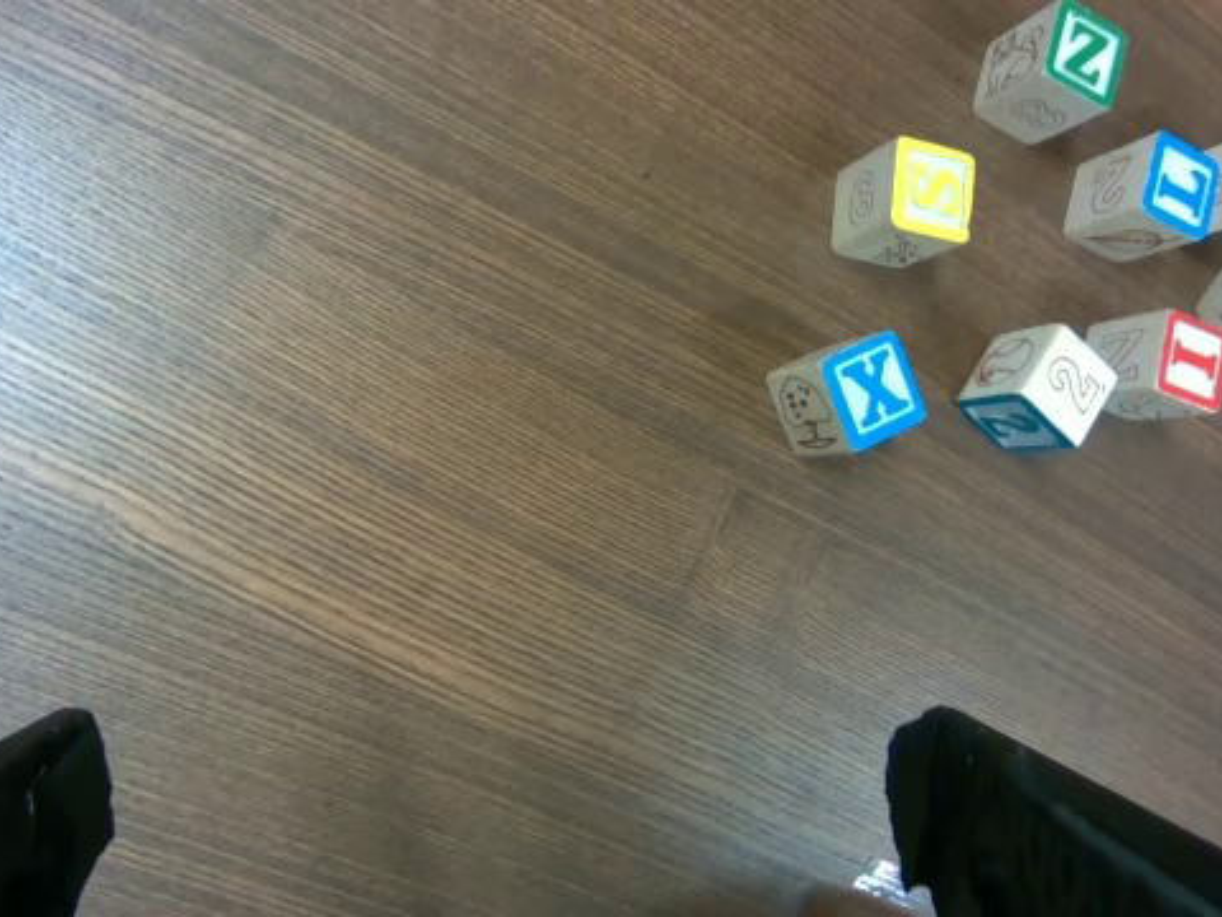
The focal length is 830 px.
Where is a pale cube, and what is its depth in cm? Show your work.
Location: (905, 192)
Opposite edges: (835, 197), (972, 208)
Span in the image = √((972 - 835)² + (208 - 197)²) = 137 px
True span ≈ 4.2 cm
Distance = focal length · true span / span in the image = 830 · 4.2 / 137 = 25.4 cm
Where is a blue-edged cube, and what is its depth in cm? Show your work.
Location: (849, 398)
Opposite edges: (781, 423), (912, 373)
Span in the image = √((912 - 781)² + (423 - 373)²) = 140 px
True span ≈ 4.2 cm
Distance = focal length · true span / span in the image = 830 · 4.2 / 140 = 24.9 cm
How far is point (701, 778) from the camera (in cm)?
26.2
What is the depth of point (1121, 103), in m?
0.322
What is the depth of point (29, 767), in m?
0.081
